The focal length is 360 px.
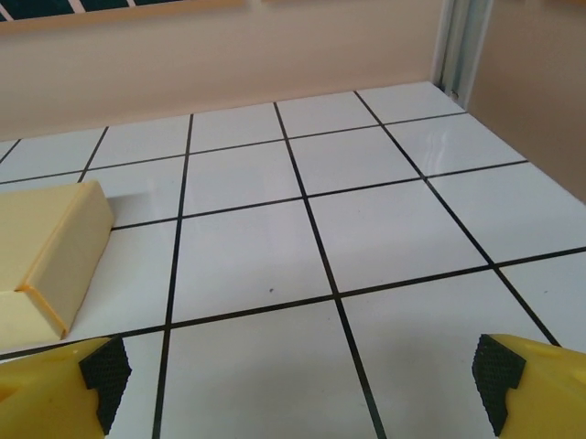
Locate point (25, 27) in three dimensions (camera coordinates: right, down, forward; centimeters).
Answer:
(-28.6, -20.9, 38.4)

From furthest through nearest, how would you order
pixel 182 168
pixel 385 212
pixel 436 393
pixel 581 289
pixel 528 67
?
pixel 528 67, pixel 182 168, pixel 385 212, pixel 581 289, pixel 436 393

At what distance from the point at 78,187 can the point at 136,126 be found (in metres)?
0.19

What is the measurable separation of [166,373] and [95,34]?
38.9cm

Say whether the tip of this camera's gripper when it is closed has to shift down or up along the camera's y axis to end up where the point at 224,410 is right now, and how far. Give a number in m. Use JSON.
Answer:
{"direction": "down", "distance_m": 0.054}

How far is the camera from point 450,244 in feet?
0.78

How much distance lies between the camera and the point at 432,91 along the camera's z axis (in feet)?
1.40

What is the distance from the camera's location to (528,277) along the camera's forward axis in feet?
0.70

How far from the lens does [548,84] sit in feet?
1.11

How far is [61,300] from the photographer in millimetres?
207

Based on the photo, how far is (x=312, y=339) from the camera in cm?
19.4

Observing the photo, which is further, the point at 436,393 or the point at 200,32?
the point at 200,32

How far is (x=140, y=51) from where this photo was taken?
0.41 metres

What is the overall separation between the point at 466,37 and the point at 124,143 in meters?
0.42

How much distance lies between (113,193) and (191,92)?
0.20 m

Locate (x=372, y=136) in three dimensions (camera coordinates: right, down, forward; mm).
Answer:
(78, -85, 356)

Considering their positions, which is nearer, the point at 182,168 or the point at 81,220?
the point at 81,220

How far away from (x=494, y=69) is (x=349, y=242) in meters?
0.32

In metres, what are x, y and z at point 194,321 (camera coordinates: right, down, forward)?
(-0.057, 0.057, 0.209)

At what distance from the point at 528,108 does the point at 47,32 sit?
0.52 meters

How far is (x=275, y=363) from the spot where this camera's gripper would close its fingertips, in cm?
10.0

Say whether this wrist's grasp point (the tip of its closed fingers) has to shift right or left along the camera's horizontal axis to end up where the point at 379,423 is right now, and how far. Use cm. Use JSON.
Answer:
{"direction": "right", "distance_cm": 3.7}

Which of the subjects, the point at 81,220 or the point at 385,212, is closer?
the point at 81,220

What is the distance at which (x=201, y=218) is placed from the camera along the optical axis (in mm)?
280

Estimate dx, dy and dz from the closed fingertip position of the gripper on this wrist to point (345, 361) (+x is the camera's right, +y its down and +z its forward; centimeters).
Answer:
(2.5, 3.6, 9.0)

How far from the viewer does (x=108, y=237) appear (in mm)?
271

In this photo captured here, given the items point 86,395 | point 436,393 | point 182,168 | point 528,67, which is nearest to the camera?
point 86,395
